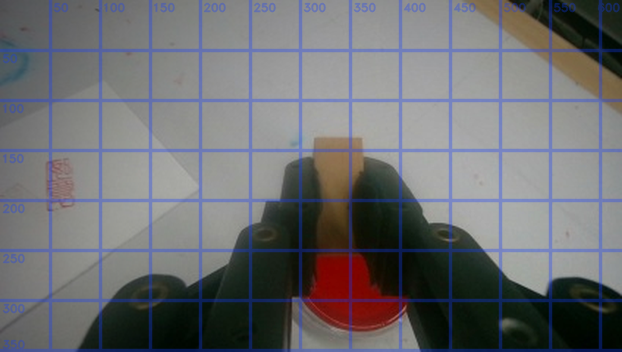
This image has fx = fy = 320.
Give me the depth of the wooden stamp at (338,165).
roughly 0.110 meters

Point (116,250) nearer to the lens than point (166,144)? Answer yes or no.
yes

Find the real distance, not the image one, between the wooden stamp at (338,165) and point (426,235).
roughly 0.044 meters

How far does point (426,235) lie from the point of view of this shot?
roughly 0.073 meters

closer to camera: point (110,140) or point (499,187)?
point (110,140)

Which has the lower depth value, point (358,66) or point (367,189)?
point (367,189)

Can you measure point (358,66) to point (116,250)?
roughly 0.218 meters

